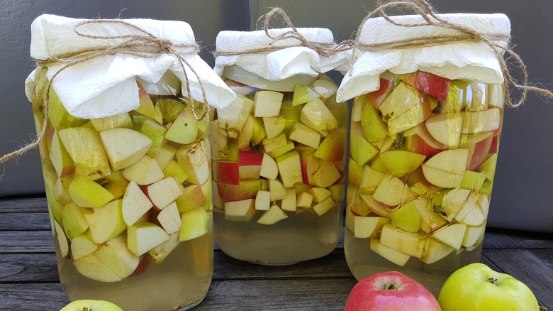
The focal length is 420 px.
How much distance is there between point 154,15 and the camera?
958 millimetres

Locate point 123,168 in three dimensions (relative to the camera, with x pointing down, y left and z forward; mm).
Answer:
(15, 181, 500)

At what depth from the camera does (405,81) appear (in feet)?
1.80

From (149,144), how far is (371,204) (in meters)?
0.32

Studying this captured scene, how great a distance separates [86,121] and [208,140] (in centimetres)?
16

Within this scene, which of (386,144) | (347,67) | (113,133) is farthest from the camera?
(347,67)

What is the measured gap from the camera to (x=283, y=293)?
2.03 ft

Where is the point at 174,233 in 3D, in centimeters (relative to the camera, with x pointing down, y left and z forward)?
(10, 13, 55)

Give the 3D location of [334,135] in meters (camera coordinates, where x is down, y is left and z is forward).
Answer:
(-0.03, -0.09, 0.68)

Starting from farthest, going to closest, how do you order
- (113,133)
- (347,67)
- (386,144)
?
(347,67)
(386,144)
(113,133)

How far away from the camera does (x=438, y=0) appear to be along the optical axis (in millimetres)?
757

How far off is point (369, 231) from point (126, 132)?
36 cm

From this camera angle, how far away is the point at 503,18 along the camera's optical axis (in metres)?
0.54

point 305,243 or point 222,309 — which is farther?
point 305,243

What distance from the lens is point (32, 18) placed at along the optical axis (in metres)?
0.94

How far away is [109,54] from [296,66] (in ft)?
0.85

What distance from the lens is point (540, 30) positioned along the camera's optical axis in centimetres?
73

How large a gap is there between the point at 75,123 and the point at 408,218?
0.44 m

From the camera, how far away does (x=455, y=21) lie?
0.50 metres

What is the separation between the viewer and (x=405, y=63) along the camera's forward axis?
53 centimetres

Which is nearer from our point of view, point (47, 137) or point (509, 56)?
point (47, 137)

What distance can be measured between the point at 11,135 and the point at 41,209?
0.65 ft

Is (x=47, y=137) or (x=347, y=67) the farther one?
(x=347, y=67)
